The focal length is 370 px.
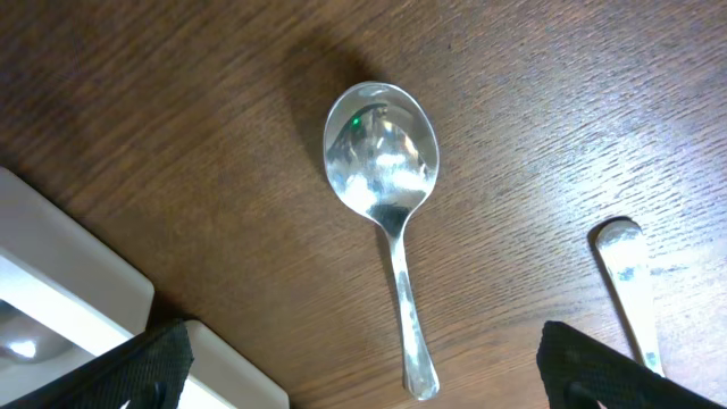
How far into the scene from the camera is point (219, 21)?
11.8cm

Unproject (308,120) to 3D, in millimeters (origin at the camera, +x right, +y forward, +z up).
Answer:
(-19, 135, 30)

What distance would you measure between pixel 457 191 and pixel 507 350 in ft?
0.36

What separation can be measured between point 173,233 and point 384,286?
99 mm

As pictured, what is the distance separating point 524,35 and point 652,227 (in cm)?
10.8

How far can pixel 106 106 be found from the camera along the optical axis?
131 millimetres

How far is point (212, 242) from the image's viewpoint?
0.534 feet

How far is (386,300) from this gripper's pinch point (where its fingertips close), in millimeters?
89

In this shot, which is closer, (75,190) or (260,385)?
(75,190)

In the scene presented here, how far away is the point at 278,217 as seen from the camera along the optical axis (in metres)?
0.16

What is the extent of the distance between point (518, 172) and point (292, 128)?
9.0cm

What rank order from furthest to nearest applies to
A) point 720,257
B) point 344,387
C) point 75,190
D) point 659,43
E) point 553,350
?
point 344,387 → point 720,257 → point 75,190 → point 659,43 → point 553,350

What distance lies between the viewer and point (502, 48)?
123mm

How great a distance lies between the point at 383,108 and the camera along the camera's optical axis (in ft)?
0.41

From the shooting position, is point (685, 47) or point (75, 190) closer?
point (685, 47)

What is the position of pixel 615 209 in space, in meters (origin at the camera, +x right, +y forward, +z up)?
(0.109, 0.156, -0.003)

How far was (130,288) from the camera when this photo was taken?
15.5cm

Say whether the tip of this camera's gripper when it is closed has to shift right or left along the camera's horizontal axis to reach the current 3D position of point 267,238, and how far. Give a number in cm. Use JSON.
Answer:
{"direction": "left", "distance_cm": 4.0}

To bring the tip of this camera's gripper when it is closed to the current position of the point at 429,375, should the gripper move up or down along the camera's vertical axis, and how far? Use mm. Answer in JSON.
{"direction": "down", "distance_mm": 64}

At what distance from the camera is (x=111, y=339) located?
122mm

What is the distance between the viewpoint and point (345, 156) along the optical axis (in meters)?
0.13

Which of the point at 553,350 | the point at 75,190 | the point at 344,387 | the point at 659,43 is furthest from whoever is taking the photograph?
the point at 344,387

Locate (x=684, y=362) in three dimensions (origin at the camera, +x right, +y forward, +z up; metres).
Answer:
(0.187, 0.210, -0.092)

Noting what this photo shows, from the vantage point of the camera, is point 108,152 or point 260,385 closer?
point 108,152

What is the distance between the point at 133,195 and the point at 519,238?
165mm

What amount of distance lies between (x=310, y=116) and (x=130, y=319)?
0.10 meters

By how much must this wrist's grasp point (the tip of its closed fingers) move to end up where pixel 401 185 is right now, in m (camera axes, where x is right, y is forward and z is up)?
(0.015, 0.039, 0.041)
